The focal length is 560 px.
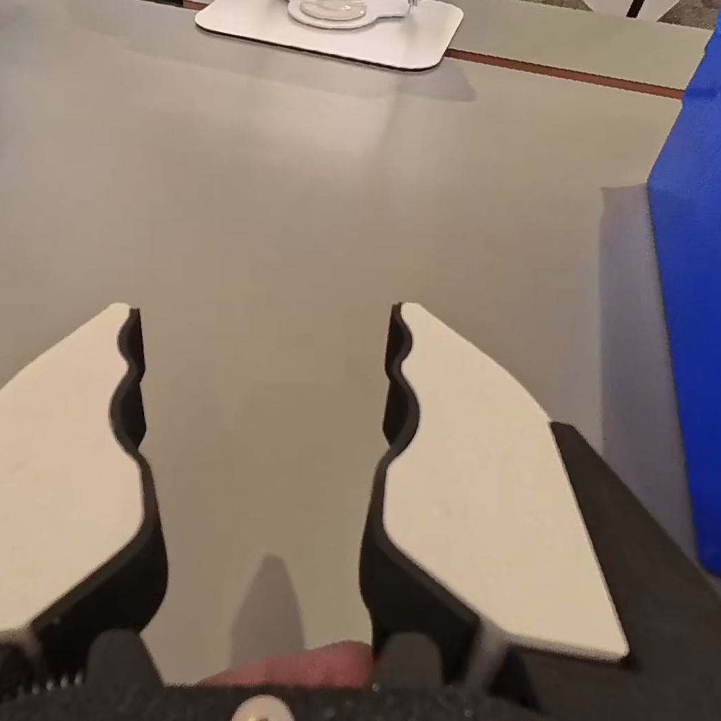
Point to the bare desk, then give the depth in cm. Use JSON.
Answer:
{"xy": [109, 187], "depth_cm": 31.5}

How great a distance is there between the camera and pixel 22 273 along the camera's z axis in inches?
10.23

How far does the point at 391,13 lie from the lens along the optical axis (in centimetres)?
52.8

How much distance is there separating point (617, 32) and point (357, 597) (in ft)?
1.952

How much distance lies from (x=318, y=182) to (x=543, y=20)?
0.376 meters

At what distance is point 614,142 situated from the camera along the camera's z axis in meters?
0.426

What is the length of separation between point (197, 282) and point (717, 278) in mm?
228

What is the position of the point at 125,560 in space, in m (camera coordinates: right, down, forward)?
(-0.029, 0.025, 0.065)

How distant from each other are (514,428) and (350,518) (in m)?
0.128

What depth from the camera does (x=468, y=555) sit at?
7.3 cm

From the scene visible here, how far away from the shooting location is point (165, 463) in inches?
8.24

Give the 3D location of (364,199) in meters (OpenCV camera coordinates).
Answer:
(-0.003, -0.098, 0.342)

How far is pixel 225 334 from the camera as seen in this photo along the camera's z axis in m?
0.256

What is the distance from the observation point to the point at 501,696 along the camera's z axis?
0.224 ft

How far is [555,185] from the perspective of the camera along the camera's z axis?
1.244ft
